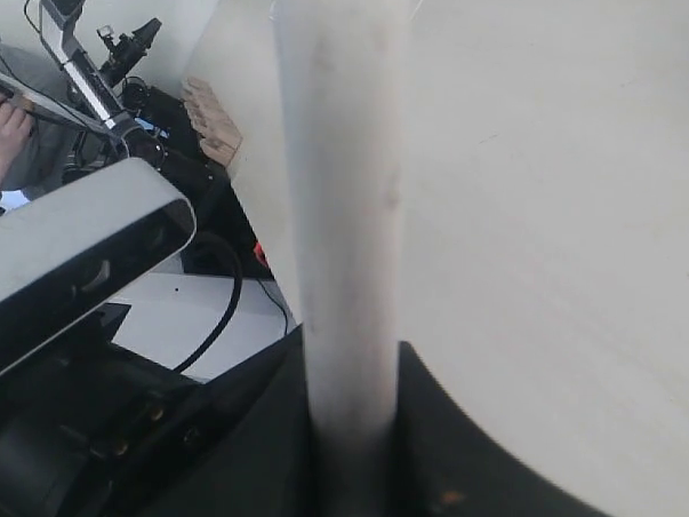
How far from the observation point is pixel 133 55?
1487 mm

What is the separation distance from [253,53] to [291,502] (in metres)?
1.23

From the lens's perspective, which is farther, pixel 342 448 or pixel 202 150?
pixel 202 150

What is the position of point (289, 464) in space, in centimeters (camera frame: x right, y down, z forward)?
(-0.7, 2.7, 7.6)

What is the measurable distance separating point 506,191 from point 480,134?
7.7 cm

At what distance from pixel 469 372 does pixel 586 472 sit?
107 mm

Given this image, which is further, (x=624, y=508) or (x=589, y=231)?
(x=589, y=231)

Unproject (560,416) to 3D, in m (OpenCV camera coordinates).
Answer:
(0.128, 0.094, 0.343)

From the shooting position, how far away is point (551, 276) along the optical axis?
1.257 ft

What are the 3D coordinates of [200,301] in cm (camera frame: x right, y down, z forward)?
(-33.5, 9.9, 131.9)

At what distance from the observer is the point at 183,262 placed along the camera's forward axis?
1350 mm

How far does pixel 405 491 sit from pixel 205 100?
1.36 metres

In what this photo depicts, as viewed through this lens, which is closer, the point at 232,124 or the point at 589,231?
the point at 589,231

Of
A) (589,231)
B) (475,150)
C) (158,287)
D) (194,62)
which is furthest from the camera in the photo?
(194,62)

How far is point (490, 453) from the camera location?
3.05 inches

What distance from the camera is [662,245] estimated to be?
0.33m

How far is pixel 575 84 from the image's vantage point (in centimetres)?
42.7

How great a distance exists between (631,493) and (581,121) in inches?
9.74

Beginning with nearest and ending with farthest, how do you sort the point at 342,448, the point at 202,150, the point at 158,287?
1. the point at 342,448
2. the point at 202,150
3. the point at 158,287

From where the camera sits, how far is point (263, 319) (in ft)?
4.40

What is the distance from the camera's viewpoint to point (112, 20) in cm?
164.9

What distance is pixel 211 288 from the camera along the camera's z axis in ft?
4.42

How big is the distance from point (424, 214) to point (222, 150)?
68.8 cm
